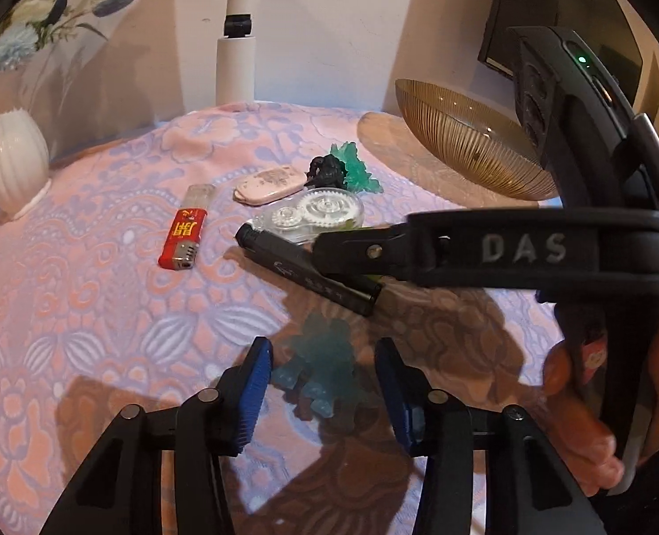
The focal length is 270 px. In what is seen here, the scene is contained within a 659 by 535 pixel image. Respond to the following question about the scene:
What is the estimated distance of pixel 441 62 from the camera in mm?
356

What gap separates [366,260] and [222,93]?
11.51 inches

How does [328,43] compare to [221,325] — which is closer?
[221,325]

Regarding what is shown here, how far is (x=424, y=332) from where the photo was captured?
14.0cm

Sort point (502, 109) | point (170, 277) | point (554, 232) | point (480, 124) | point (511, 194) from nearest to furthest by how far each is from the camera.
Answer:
point (554, 232), point (170, 277), point (511, 194), point (480, 124), point (502, 109)

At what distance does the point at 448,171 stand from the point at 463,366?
224 millimetres

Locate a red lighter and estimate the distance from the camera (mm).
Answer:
[185,236], 147 mm

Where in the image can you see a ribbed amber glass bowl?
(467, 138)

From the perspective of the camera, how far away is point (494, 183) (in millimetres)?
228

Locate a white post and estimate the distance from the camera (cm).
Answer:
(236, 67), 23.5 cm

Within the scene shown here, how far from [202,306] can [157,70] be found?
36.1cm

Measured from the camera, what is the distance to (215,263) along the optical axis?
149 mm

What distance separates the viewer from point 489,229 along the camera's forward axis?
5.2cm

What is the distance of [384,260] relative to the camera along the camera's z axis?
0.096 m

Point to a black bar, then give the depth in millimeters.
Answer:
[307, 275], 135 millimeters

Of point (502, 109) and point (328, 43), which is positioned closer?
point (328, 43)

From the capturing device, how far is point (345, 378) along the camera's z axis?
4.61 inches

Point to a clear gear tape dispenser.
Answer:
(320,213)

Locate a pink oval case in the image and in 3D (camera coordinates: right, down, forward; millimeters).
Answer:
(269, 185), at (-43, -60, 189)

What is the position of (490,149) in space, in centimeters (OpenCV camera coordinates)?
(14.0, -10.3, 19.1)

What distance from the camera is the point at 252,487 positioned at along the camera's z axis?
0.079 meters

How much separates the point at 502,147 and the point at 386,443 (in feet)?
0.756

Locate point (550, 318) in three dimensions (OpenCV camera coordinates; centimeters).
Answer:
(17.6, 3.8, 16.1)
